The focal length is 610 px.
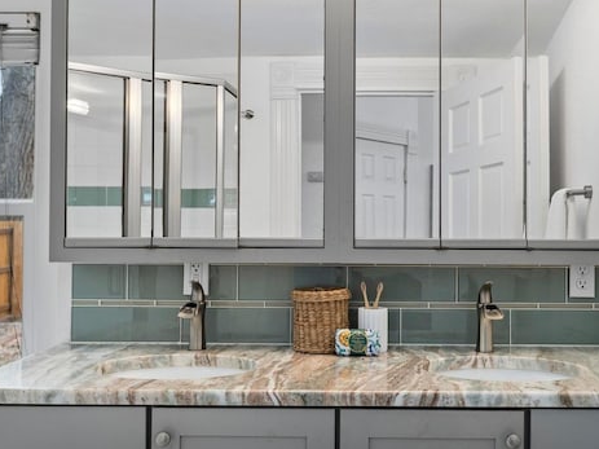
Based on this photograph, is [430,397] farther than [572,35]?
No

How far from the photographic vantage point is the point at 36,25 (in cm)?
226

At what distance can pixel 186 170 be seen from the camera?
198cm

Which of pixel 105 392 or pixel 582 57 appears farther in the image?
pixel 582 57

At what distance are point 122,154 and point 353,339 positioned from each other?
0.94 m

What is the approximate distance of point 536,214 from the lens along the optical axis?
185 cm

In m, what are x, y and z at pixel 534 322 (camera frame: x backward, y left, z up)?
(-1.97, -0.79, -0.33)

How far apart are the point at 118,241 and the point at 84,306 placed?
0.31m

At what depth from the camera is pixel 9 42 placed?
2.27 m

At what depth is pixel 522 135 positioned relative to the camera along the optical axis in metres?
1.86

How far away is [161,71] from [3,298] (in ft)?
3.36

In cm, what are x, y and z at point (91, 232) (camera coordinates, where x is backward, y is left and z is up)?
(-198, 65, -3)

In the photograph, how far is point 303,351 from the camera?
6.20ft

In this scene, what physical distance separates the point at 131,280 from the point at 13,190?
0.57 metres

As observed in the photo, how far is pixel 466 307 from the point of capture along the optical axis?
1.99 metres

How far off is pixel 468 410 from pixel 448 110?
3.10ft

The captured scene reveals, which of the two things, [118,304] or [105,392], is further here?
[118,304]

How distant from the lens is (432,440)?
54.5 inches

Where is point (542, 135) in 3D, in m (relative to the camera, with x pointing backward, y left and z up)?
(-1.86, -0.76, 0.28)

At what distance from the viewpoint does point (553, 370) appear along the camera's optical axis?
1.75m

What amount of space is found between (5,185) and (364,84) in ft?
4.39
